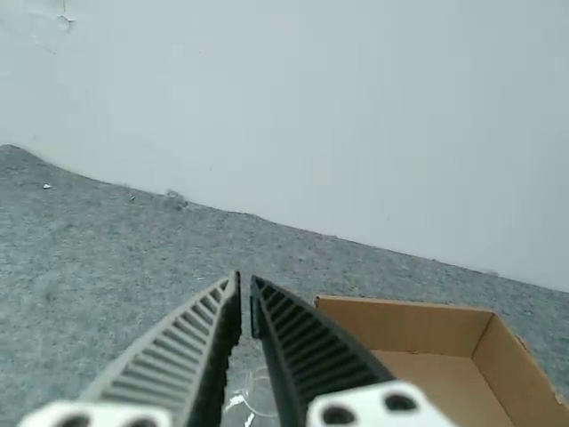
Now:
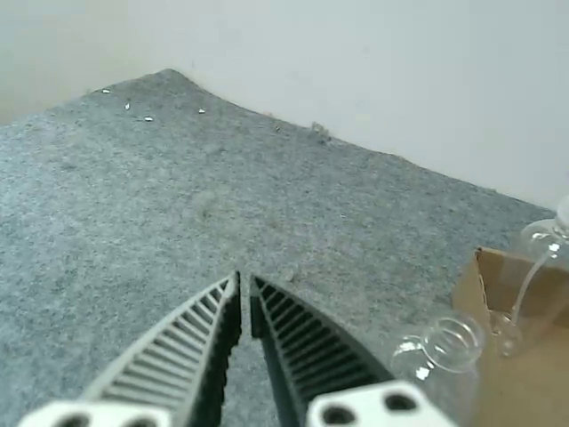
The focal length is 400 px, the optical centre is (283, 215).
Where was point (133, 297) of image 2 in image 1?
out of view
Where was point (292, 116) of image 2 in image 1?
[150, 184]
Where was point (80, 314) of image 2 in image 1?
out of view
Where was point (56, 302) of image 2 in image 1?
out of view
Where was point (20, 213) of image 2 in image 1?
out of view
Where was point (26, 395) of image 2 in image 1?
out of view
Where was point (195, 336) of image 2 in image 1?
on the gripper
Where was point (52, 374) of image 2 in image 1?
out of view
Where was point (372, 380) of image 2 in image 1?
on the gripper
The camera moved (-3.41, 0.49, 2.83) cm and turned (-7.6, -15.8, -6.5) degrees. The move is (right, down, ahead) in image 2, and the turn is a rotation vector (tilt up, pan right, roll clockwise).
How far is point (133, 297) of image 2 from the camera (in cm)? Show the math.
In image 1: out of view, so can't triangulate
Depth by eye ~ 32.2 cm
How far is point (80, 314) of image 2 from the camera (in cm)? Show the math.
In image 1: out of view, so can't triangulate
Depth by eye ~ 30.3 cm
